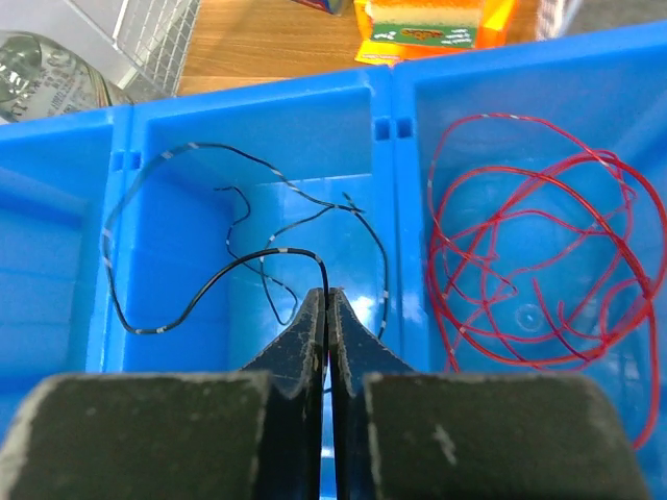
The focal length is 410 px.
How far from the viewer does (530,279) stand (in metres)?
0.268

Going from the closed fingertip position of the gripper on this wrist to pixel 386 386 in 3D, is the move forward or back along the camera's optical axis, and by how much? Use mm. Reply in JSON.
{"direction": "back", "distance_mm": 116}

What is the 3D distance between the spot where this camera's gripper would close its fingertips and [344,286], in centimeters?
14.9

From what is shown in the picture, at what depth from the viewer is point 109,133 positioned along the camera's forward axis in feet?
0.815

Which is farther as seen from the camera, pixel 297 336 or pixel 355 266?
pixel 355 266

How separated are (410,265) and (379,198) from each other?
0.114 ft

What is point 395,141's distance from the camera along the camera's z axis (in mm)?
196

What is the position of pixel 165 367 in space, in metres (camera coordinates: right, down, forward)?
(-0.097, 0.068, 0.237)

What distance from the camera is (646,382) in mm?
237

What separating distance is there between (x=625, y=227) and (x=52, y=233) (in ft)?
1.378

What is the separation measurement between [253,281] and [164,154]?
0.115 metres

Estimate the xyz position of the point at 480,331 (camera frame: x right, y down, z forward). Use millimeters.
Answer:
(97, 53, 265)

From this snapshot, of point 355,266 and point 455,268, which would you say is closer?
point 455,268

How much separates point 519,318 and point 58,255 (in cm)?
35.7

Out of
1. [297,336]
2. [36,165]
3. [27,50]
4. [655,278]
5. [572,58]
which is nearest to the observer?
[297,336]

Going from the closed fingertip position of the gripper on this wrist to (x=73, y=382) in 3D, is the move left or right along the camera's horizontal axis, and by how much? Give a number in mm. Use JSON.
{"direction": "left", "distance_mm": 20}

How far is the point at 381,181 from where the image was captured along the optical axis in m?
0.193

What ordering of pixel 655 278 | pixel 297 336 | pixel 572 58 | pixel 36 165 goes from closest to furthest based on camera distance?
pixel 297 336
pixel 572 58
pixel 655 278
pixel 36 165

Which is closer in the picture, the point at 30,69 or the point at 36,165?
the point at 30,69

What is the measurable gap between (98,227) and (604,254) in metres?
0.395

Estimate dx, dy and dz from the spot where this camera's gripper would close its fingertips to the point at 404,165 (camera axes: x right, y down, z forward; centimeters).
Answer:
(3.7, -5.9, 4.3)

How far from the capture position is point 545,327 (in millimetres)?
260

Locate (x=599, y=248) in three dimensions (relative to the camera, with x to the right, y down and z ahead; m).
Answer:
(0.173, -0.001, 0.261)

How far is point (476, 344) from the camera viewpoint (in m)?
0.265

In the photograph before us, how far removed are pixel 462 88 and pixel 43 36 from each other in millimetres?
266

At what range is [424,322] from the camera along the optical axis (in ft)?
0.577

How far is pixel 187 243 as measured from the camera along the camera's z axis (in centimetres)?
26.5
